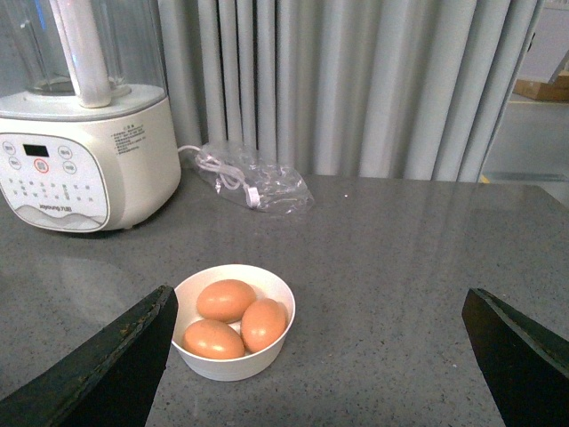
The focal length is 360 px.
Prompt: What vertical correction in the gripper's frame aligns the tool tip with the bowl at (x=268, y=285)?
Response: down 17.3 centimetres

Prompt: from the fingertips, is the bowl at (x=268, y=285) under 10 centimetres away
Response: no

